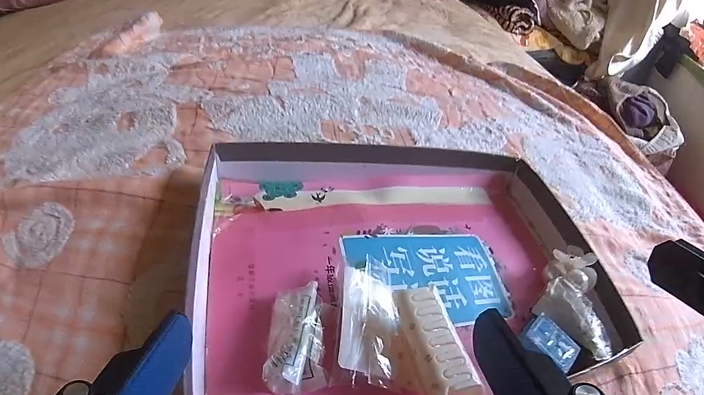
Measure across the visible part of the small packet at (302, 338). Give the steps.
Physical size ≈ 3.0 cm
Edge pixels: (268, 341), (322, 337)
Size in pixels = √((322 − 268)² + (341 − 337)²) = 54 px
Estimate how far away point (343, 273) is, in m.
0.234
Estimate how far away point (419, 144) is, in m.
0.406
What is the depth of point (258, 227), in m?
0.282
